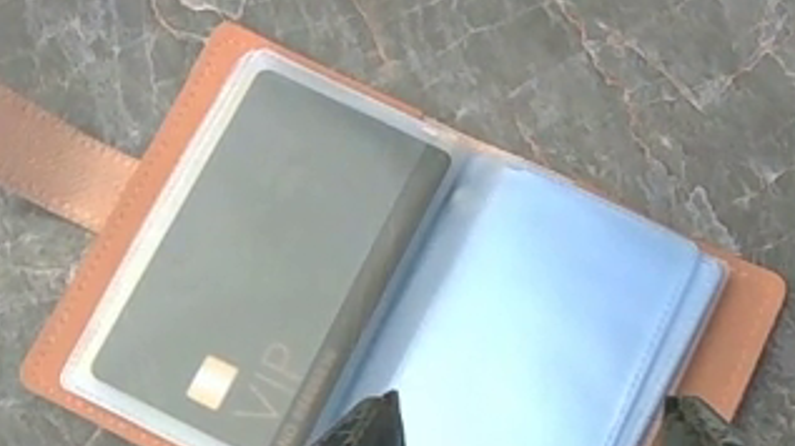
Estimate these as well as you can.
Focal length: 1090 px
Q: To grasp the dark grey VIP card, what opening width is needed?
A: 53 millimeters
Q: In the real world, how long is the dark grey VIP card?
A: 85 millimeters
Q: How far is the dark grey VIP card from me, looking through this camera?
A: 254 millimeters
